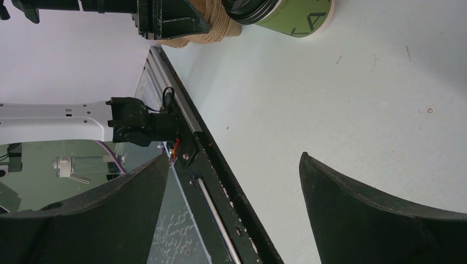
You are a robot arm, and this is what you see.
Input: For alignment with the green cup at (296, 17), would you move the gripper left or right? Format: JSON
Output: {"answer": "right"}
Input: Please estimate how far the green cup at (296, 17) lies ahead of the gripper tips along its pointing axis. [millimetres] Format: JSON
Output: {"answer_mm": 167}
